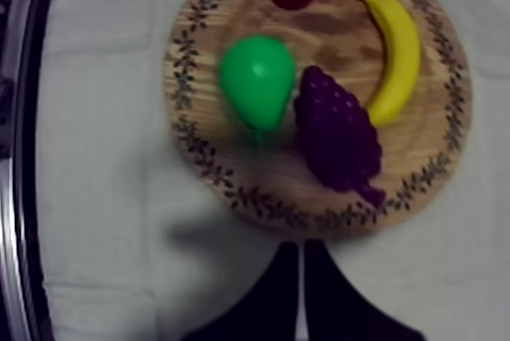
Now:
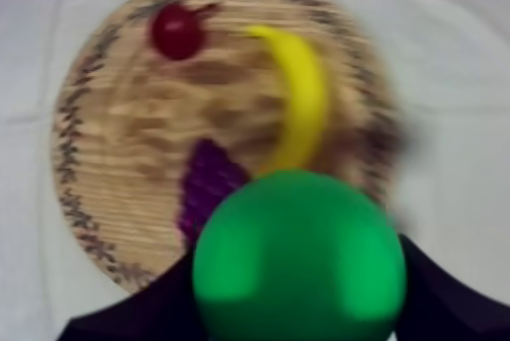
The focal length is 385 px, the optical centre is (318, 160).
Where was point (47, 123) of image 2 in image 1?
[157, 52]
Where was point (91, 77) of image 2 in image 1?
[206, 15]
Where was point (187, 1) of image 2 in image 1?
out of view
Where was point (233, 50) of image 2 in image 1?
[338, 7]
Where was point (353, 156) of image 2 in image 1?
[439, 105]
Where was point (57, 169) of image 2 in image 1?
[171, 96]
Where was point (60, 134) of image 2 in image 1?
[175, 63]
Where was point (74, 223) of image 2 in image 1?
[189, 148]
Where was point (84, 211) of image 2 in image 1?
[199, 136]
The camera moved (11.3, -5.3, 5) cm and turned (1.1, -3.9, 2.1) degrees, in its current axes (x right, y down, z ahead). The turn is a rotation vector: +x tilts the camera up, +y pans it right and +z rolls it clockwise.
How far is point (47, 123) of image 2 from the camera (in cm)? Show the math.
Same point in image 1: (157, 52)
Lens distortion: too large to triangulate
Estimated depth ≈ 28.2 cm
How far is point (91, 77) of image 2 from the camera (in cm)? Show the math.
Same point in image 1: (206, 15)
Lens distortion: too large to triangulate
Estimated depth ≈ 28.7 cm
